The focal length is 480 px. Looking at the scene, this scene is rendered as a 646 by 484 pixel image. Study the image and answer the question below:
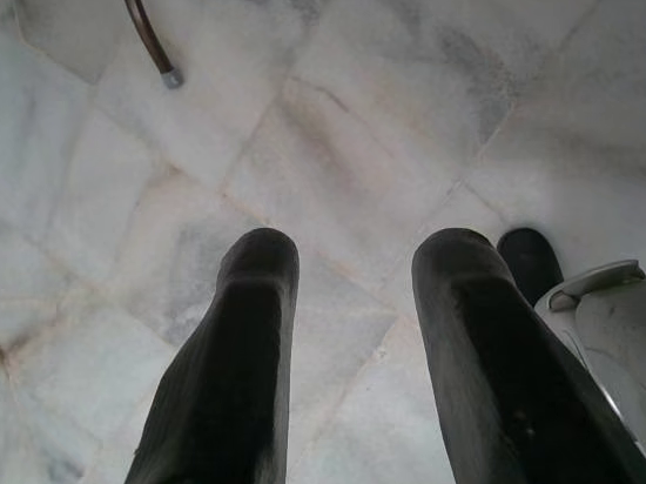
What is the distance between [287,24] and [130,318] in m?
0.478

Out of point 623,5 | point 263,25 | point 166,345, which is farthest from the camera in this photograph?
point 166,345

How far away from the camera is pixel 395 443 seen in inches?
25.01

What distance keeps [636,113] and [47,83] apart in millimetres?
807

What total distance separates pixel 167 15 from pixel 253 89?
6.60 inches

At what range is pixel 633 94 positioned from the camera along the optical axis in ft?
1.743

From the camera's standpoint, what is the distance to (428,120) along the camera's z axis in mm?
588

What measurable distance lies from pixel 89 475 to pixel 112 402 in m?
0.136

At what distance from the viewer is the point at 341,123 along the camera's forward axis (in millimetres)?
615

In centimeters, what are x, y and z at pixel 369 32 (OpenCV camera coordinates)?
(5.8, -26.3, 59.7)

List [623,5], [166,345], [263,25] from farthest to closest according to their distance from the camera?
[166,345]
[263,25]
[623,5]

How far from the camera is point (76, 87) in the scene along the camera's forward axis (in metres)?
0.717

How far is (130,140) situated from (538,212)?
22.03 inches

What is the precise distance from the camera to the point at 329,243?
0.634m

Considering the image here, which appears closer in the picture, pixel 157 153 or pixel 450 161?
pixel 450 161

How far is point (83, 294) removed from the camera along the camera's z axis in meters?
0.746

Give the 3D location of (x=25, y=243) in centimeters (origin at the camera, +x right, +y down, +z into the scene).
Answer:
(-47.8, 0.3, 77.1)

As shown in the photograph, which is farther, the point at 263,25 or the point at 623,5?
the point at 263,25

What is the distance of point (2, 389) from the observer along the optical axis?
0.812m

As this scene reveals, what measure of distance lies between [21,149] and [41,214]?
0.109 m

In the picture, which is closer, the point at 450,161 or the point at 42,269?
the point at 450,161

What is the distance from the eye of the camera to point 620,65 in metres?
0.532

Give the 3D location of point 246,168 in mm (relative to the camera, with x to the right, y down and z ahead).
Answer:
(-104, -100, 653)
